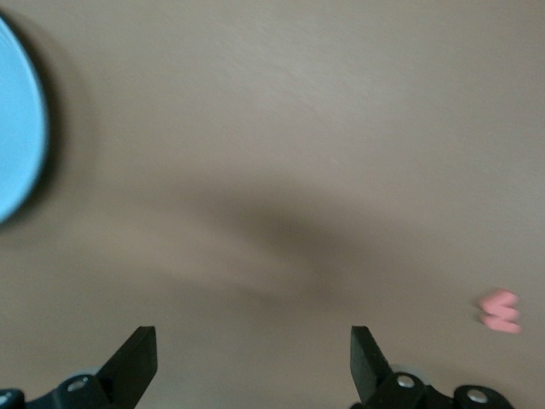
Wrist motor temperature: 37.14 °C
How far is it from the fingertips to the blue plate at pixel 17,128? Use mm. Leave out the unit. Answer: 248
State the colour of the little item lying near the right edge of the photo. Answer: Pink
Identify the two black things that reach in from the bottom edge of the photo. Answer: They are the fingers of the gripper.
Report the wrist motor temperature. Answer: 37.14 °C
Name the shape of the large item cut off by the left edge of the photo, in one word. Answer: Round
